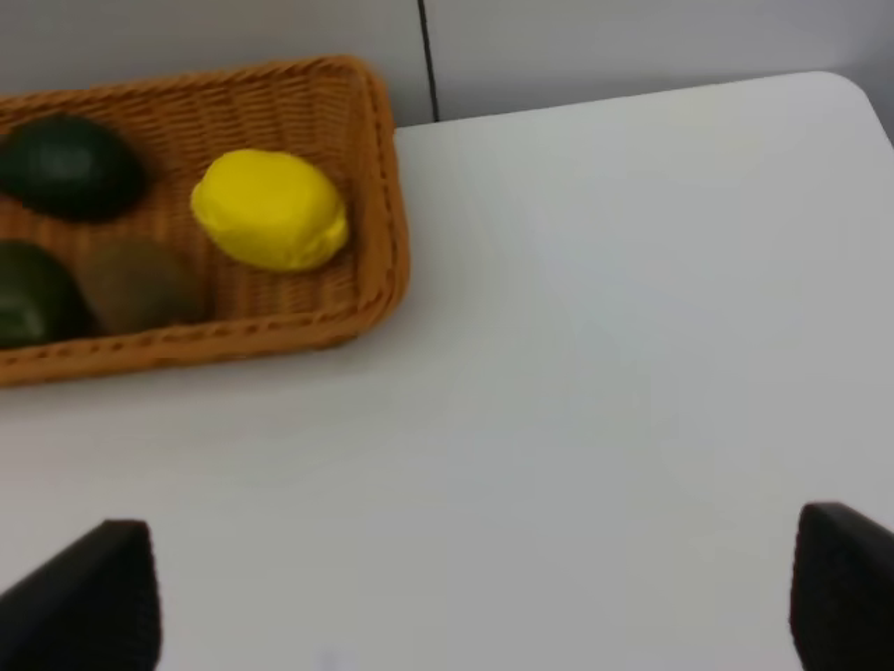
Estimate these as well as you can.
Operator: What width must the gripper clear to close on the lemon? Reply in plain English.
Robot: That'd be about 3.2 in.
Operator: What depth would a depth sensor at the camera report for the lemon? Reply in plain English.
Robot: Close to 17.4 in.
Operator: what is distance of the orange-tan basket to the camera
Reply in plain English.
Robot: Depth: 17.5 in.
